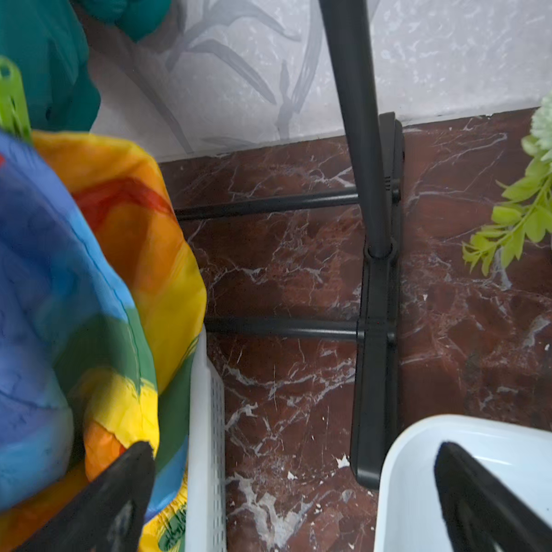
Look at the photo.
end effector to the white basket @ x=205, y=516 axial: 49 millimetres
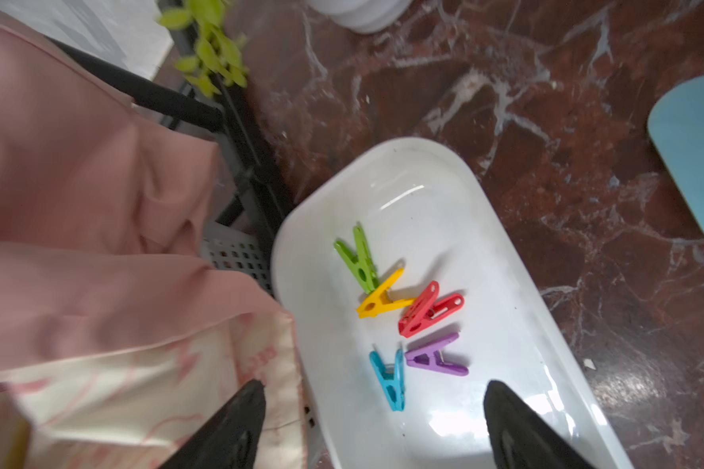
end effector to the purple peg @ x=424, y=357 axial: 93 millimetres
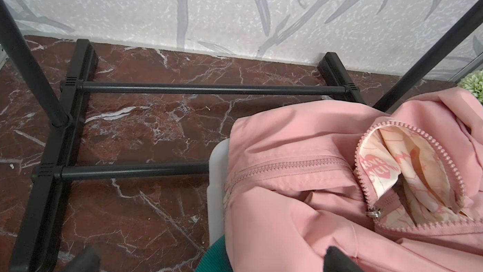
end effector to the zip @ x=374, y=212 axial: 91 millimetres
